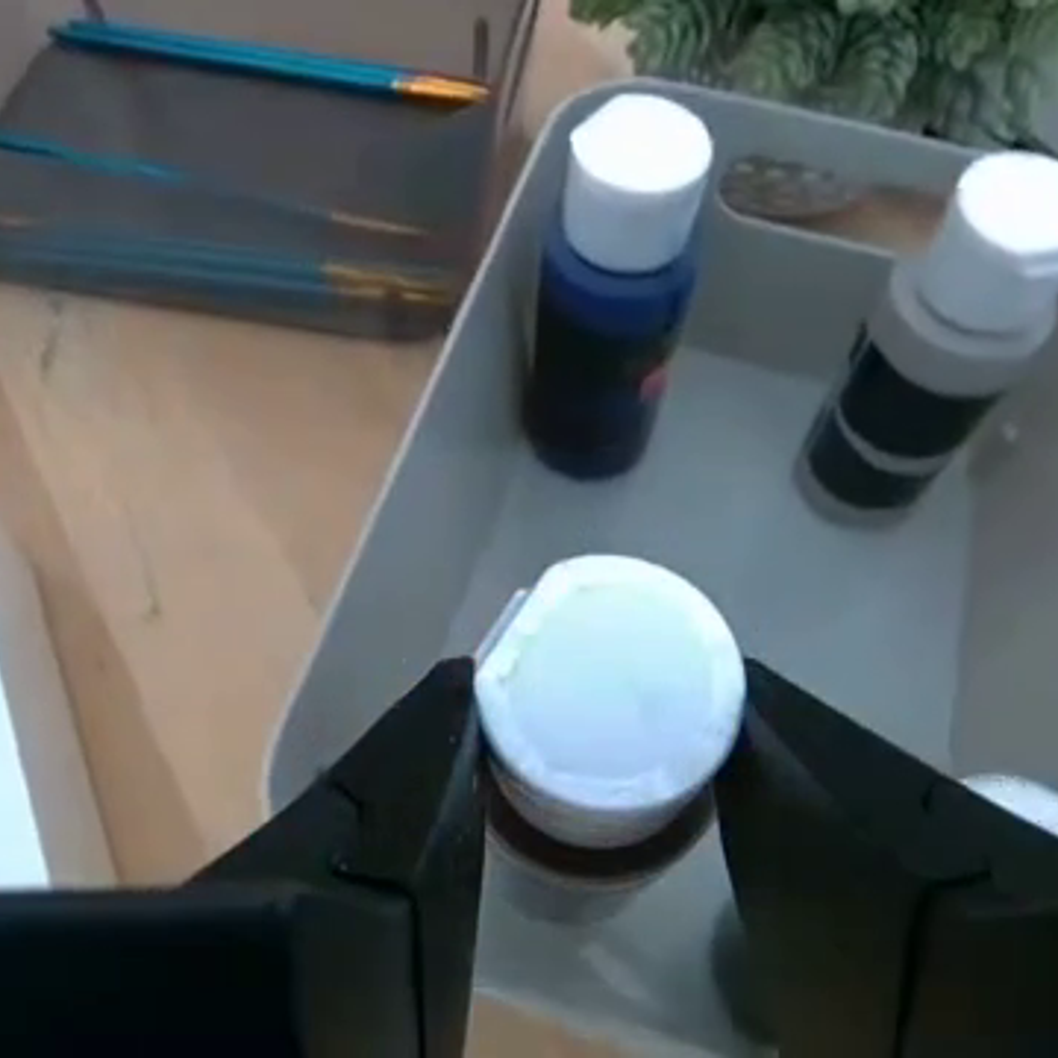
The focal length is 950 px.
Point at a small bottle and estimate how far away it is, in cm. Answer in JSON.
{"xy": [956, 327], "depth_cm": 18.5}
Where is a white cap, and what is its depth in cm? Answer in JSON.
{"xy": [645, 142], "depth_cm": 17.7}
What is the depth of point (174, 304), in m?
0.29
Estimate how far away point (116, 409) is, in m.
0.27
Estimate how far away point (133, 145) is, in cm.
31.6
